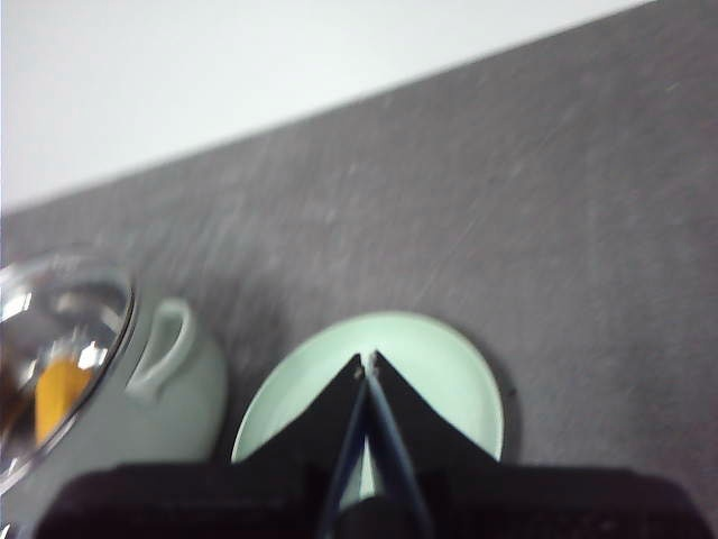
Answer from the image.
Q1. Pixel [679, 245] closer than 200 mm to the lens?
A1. no

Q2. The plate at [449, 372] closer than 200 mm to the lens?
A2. no

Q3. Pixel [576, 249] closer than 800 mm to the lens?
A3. yes

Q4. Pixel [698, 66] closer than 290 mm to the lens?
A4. no

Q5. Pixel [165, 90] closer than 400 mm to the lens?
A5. no

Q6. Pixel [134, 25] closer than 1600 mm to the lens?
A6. yes

